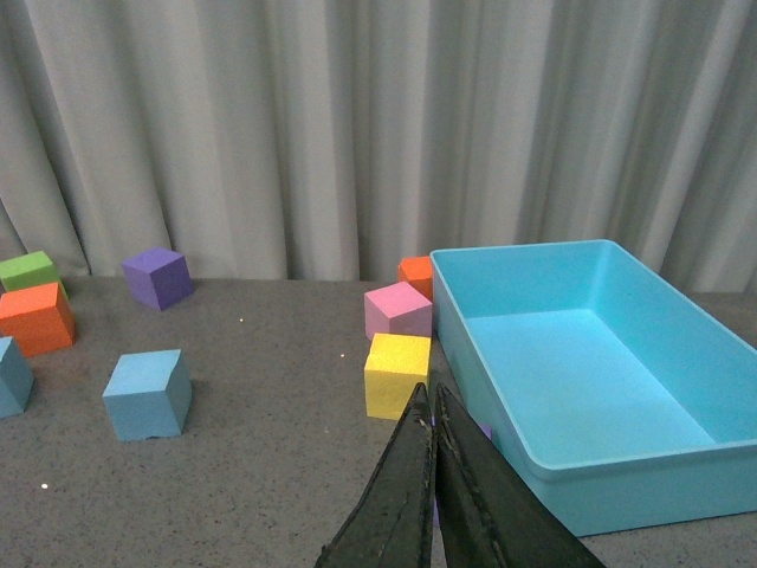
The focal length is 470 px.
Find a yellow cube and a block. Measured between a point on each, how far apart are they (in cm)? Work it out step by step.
Yellow cube: at (398, 357), depth ≈ 45.7 cm
Block: at (148, 391), depth ≈ 42.5 cm
Offset in the image plane ≈ 22.9 cm
Depth offset = 45.7 - 42.5 = 3.2 cm
Distance = √(offset in the image plane² + depth offset²) = √(22.9² + 3.2²) = 23.1 cm
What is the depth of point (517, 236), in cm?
68.3
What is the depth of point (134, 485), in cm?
41.0
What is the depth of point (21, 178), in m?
0.646
